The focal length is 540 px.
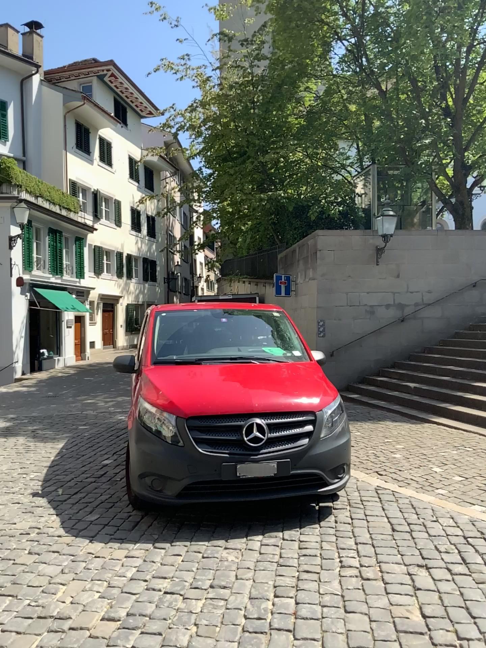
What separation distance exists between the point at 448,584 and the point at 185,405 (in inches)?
83.2

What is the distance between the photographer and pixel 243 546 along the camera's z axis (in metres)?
3.77

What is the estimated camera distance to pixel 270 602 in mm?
2973

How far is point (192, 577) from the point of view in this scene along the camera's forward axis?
3.28 meters

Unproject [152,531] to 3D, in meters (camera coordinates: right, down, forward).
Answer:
(-0.70, 1.59, 4.09)

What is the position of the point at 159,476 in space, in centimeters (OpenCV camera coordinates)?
(-67, 123, 430)

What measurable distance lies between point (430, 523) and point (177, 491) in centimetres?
196

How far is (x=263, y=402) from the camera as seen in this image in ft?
13.4

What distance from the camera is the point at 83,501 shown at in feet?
15.1

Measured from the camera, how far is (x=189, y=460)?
4.08m

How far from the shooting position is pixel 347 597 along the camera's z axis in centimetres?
301

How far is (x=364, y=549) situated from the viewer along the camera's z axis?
3621 mm

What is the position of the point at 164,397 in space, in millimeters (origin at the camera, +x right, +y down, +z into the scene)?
(-624, 591, 4230)

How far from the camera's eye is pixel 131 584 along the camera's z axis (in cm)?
317
